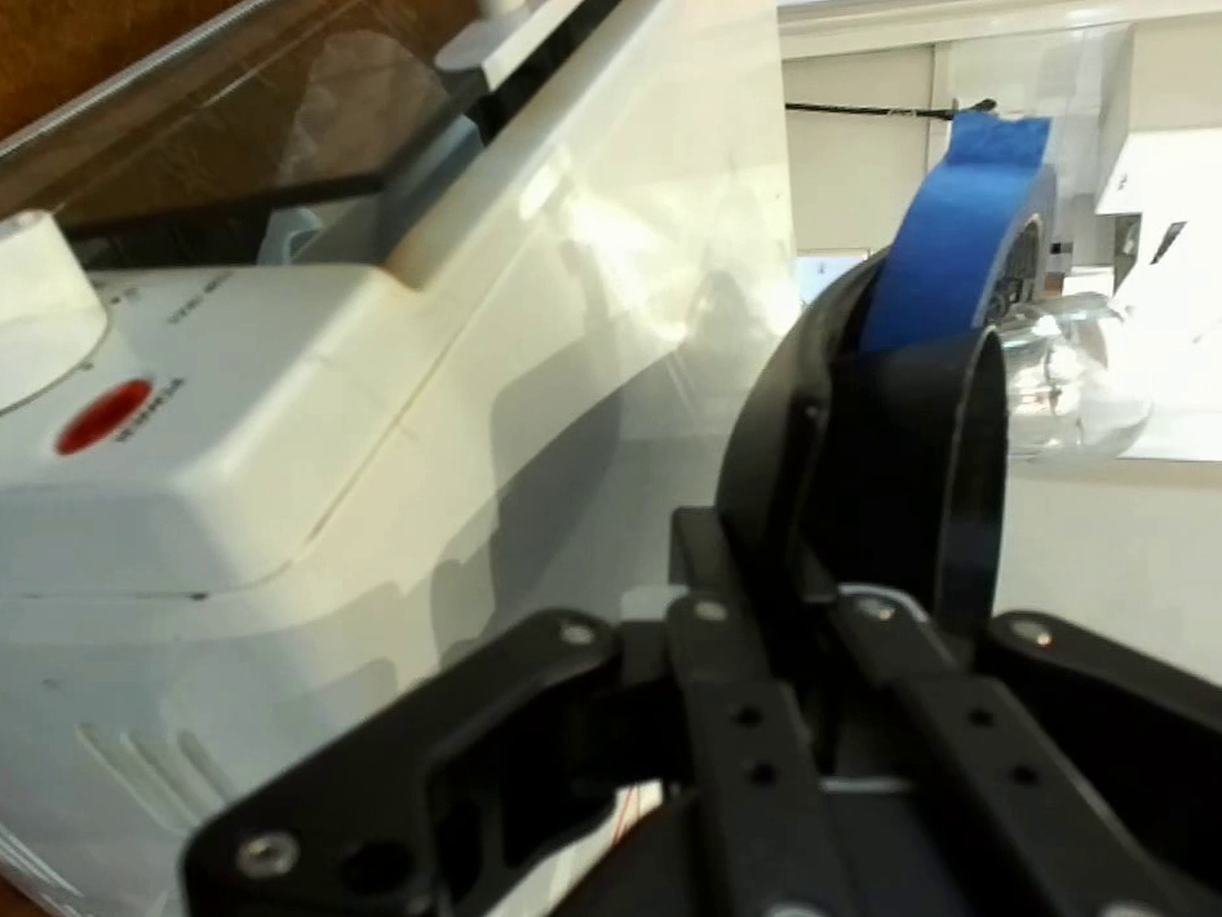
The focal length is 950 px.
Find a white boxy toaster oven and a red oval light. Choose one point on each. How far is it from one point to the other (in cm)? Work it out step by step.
White boxy toaster oven: at (265, 517), depth ~ 12.5 cm
Red oval light: at (102, 416), depth ~ 13.3 cm
Offset across the image ~ 2.9 cm
Depth offset = 13.3 - 12.5 = 0.8 cm
Straight-line distance = sqrt(offset across the image**2 + depth offset**2) = sqrt(2.9**2 + 0.8**2) = 3.0 cm
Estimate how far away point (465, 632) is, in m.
0.170
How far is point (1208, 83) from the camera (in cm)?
285.2
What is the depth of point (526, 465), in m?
0.189
